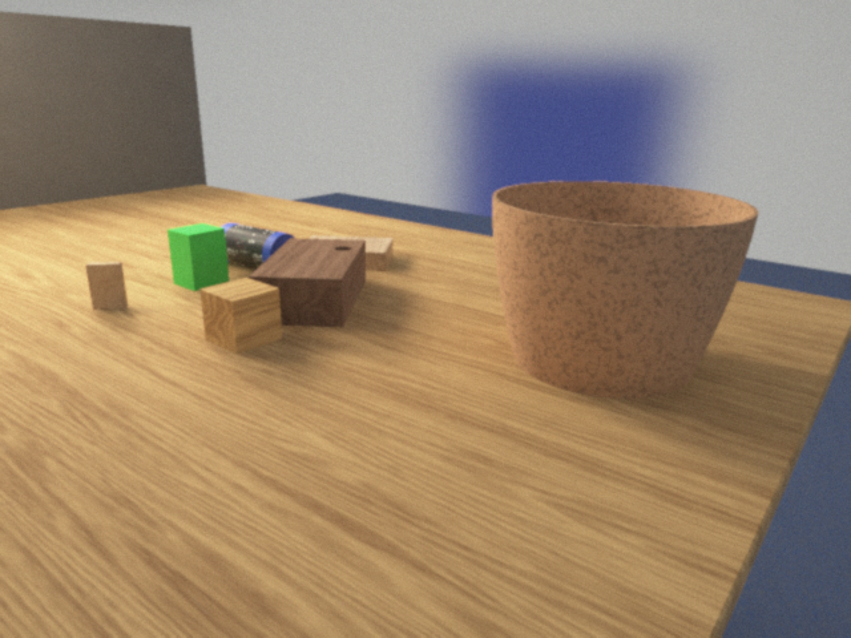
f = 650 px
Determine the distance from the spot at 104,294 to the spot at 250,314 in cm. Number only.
23.9
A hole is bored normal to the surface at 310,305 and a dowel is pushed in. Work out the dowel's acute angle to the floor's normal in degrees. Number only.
90
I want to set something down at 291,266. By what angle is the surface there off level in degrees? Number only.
0
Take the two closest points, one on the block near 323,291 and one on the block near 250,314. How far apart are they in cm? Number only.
0.6
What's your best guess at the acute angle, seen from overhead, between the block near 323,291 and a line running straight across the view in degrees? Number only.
87
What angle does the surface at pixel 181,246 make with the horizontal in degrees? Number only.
90
